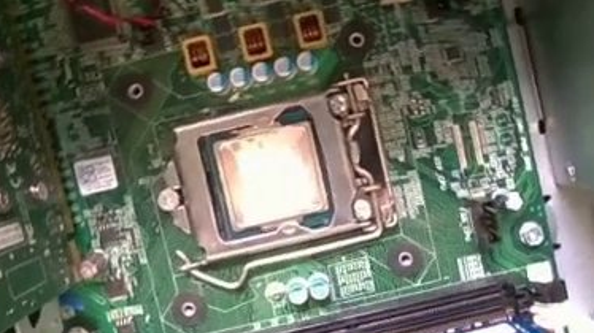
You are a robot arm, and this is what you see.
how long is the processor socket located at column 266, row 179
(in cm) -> 7.2
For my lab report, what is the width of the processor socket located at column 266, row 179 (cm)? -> 5.1
